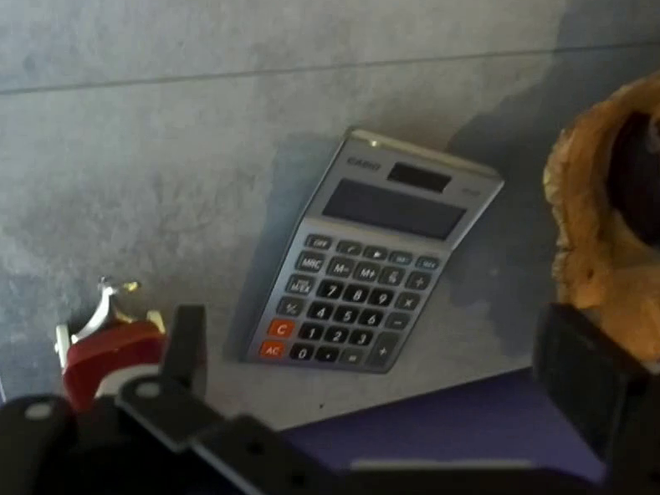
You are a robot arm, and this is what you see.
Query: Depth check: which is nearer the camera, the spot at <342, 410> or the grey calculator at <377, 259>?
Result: The grey calculator at <377, 259>, it seems.
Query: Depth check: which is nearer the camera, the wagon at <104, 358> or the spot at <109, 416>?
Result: The spot at <109, 416>, it seems.
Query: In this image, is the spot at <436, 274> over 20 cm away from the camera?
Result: yes
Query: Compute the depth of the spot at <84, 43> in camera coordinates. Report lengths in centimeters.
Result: About 24.1 cm.
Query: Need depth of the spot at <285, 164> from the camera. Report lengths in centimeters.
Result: It's about 30.1 cm away.
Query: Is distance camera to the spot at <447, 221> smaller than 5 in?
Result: no
